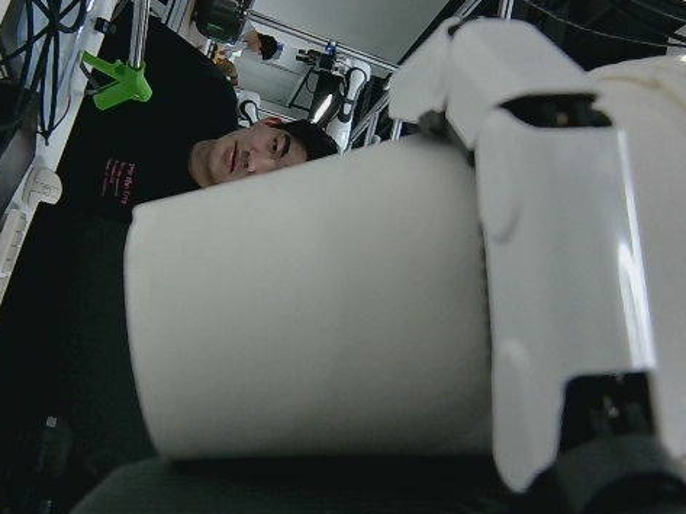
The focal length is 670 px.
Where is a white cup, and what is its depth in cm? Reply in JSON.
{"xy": [302, 304], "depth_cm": 10.9}
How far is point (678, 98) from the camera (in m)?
0.113
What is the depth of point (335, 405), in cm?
10.8
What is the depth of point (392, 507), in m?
0.095
